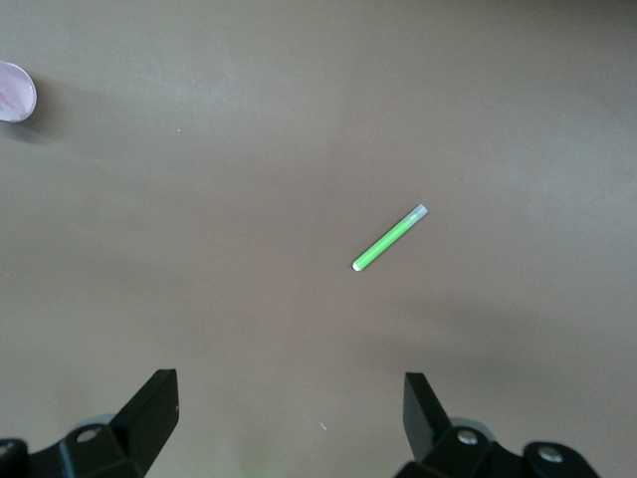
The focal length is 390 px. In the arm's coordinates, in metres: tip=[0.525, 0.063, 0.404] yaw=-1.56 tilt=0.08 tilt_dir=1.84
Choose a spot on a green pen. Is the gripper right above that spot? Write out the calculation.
Green pen: at (416, 214)
Spot straight below the gripper: (332, 243)
Offset right in the picture ≈ 0.120 m
Offset up in the picture ≈ 0.042 m
Picture right, in the arm's axes = (cos(yaw), sin(yaw)) = (cos(-1.56), sin(-1.56)) = (0.011, -1.000)
Picture up, in the arm's axes = (-sin(yaw), cos(yaw)) = (1.000, 0.011)
Move = offset right × picture right + offset up × picture up = 0.120 × (0.011, -1.000) + 0.042 × (1.000, 0.011) = (0.043, -0.120) m
New position = tip + move = (0.525, 0.063) + (0.043, -0.120) = (0.568, -0.057) m
Length of the move = √(0.043² + (-0.120)²) = 0.127 m
Lined up (within 0.02 m)? 0.127 ≥ 0.02, so no
